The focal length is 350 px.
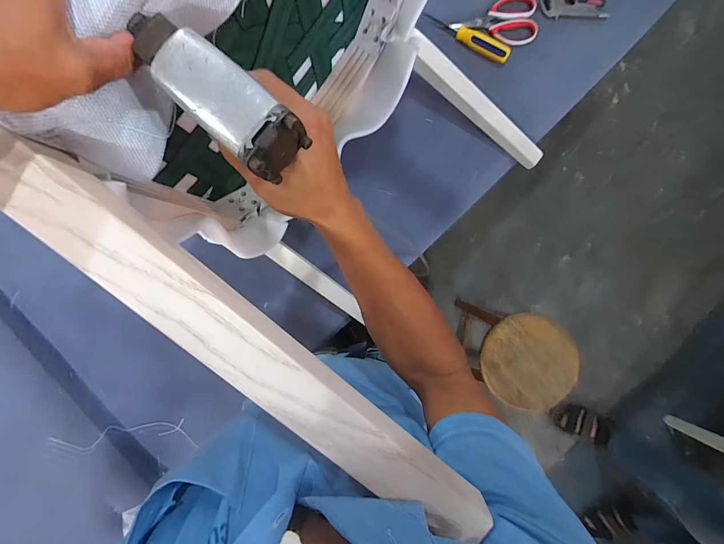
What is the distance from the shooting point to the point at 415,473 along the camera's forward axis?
209mm

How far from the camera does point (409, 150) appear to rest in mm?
724

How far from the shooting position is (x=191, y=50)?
20.0cm

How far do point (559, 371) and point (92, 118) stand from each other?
1.11m

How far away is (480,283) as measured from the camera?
1.43 metres

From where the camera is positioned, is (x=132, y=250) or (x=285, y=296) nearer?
(x=132, y=250)

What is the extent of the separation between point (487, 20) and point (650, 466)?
4.385 ft

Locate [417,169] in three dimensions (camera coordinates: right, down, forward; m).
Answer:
(0.114, -0.212, 0.720)

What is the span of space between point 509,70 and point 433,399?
27.43 inches

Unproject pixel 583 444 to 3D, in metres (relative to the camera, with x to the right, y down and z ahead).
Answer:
(0.836, 0.649, 1.312)

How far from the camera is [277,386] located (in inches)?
8.31

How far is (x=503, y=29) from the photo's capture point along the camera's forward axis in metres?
0.72

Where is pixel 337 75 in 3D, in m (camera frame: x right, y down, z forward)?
(-0.047, -0.369, 0.655)

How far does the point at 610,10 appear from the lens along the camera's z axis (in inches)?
28.08

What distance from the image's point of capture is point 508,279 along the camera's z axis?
1463mm

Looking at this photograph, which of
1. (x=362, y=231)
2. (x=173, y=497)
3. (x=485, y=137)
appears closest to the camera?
(x=173, y=497)

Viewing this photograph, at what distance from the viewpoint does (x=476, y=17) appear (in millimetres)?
727

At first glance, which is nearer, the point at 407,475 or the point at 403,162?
the point at 407,475

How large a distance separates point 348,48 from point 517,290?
1.16 m

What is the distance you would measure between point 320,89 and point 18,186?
0.55m

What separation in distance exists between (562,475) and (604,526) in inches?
8.38

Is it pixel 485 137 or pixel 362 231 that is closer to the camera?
pixel 362 231

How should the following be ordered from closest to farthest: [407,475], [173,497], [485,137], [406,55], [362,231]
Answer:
1. [407,475]
2. [173,497]
3. [362,231]
4. [406,55]
5. [485,137]
